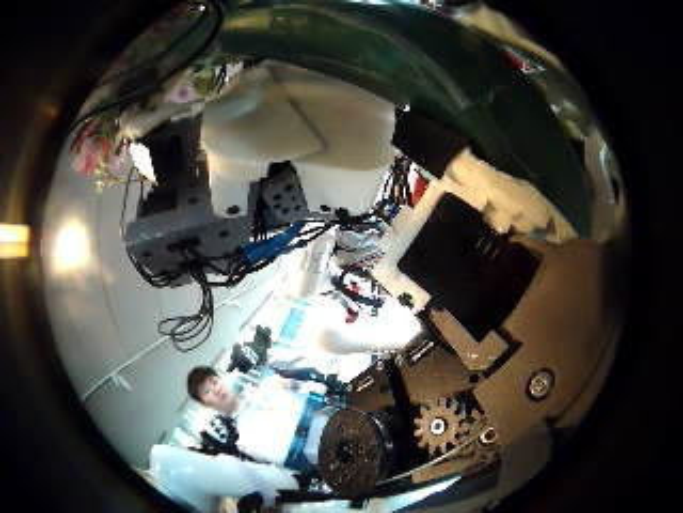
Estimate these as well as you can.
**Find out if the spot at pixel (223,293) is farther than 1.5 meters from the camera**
Yes.

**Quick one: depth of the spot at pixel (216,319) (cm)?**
Approximately 194.8 centimeters.

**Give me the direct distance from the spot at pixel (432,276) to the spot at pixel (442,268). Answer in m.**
Approximately 0.005 meters.

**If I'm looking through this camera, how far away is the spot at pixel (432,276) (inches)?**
Approximately 1.9 inches.

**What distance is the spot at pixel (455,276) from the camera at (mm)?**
Approximately 41 millimeters.

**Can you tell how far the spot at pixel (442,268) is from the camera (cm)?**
Approximately 4.5 centimeters.

